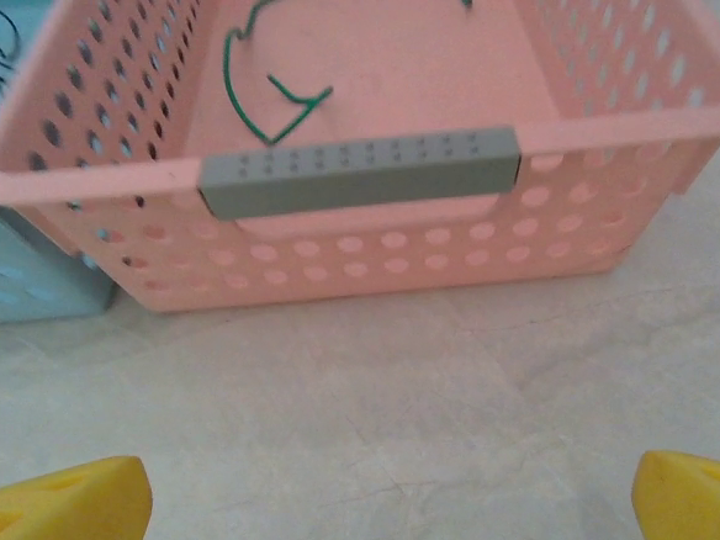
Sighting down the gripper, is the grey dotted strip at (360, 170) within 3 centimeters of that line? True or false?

false

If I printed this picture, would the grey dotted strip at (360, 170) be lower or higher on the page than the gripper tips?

In the picture, the grey dotted strip at (360, 170) appears higher than the gripper tips.

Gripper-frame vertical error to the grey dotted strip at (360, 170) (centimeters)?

Shift 4.8 centimeters up.

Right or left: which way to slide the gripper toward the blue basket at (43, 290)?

Left, I think.

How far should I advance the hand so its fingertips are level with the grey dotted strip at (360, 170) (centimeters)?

5.1 centimeters in the pointing direction.

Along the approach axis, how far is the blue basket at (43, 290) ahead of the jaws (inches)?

About 3.7 inches, forward only.

